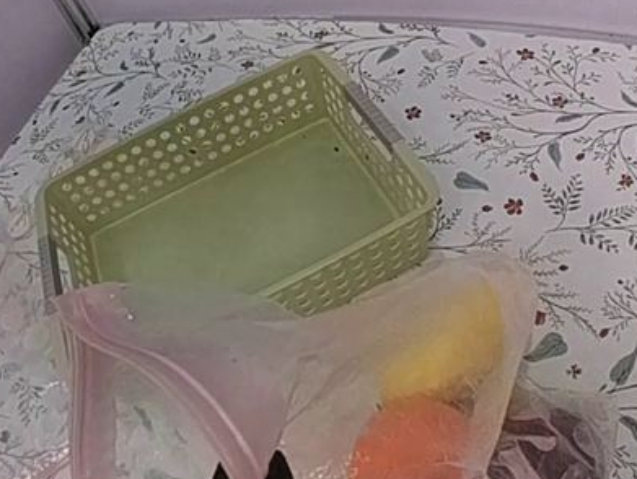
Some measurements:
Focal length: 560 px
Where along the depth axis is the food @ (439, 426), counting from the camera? 26.9 cm
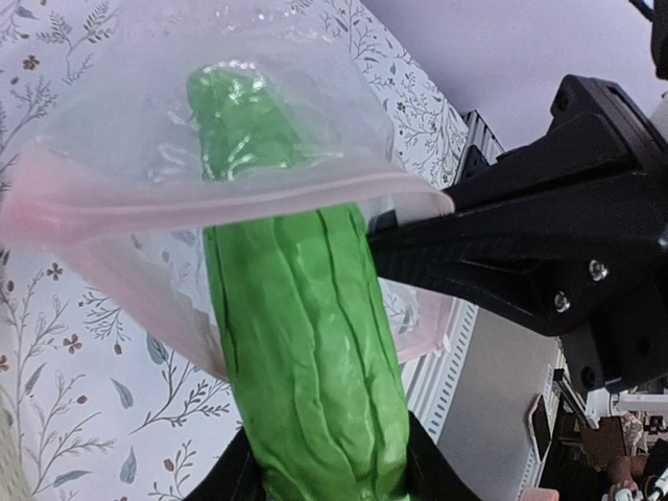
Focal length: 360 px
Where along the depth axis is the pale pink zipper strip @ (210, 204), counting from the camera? 7.4 cm
